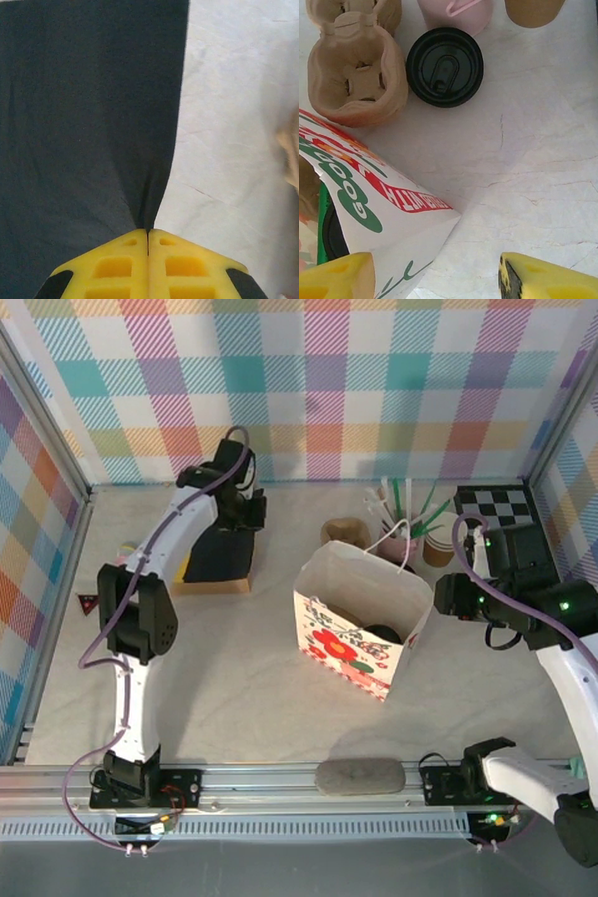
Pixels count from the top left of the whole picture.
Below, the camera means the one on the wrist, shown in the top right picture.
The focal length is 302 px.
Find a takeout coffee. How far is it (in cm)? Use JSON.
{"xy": [445, 66], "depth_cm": 36.5}
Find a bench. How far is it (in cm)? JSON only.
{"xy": [557, 169], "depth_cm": 34.6}
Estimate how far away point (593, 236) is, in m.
0.326
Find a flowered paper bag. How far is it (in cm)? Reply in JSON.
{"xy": [373, 199], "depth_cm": 14.5}
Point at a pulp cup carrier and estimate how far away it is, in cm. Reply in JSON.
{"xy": [354, 76], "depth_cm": 37.5}
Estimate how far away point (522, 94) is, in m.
0.368
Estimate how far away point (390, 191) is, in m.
0.179
